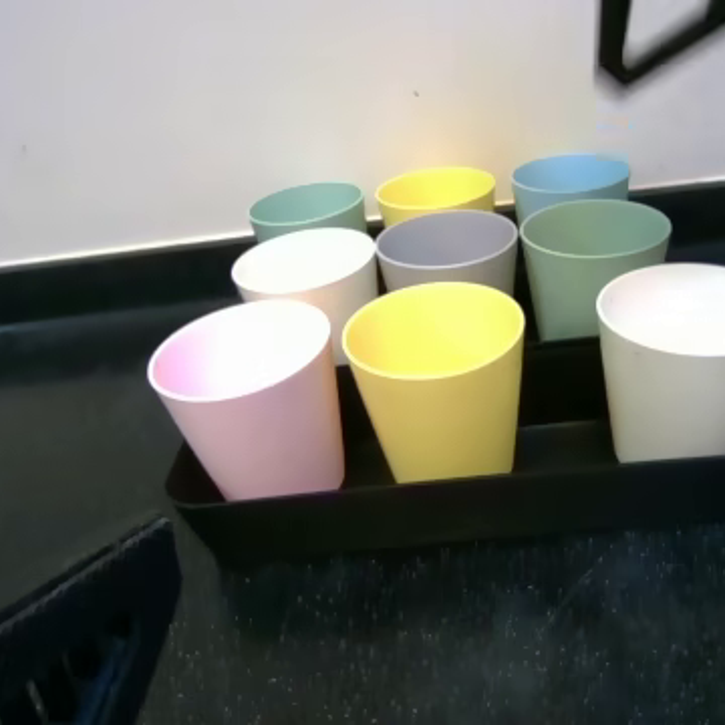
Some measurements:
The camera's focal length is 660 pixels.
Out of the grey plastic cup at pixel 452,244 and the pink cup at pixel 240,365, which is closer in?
the pink cup

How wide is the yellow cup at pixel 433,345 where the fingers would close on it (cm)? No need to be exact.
6 cm

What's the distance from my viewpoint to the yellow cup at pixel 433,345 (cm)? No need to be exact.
31 cm

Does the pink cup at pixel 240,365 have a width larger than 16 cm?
no

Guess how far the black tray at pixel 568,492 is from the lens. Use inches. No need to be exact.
11 in

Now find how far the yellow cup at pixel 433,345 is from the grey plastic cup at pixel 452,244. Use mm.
91 mm

